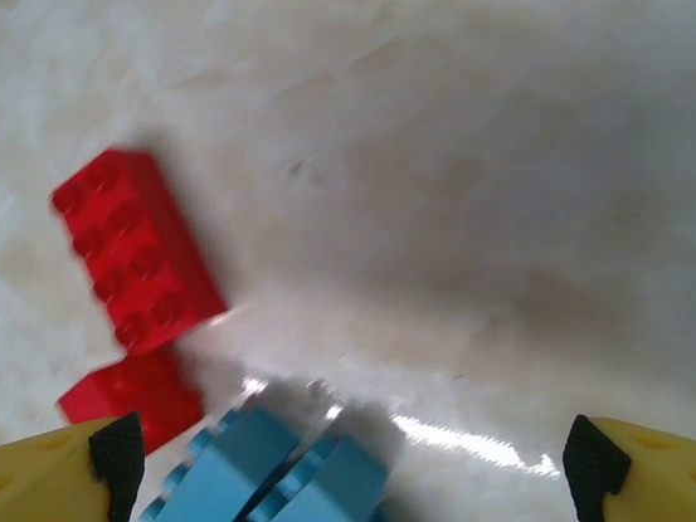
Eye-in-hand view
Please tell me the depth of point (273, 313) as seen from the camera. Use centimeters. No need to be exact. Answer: Roughly 17 cm
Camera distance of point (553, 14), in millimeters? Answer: Roughly 132 mm
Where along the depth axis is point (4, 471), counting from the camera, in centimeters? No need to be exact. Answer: Roughly 7 cm
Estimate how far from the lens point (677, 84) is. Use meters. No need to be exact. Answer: Roughly 0.12 m
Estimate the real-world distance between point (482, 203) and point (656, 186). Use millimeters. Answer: Roughly 44 mm
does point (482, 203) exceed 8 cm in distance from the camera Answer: Yes
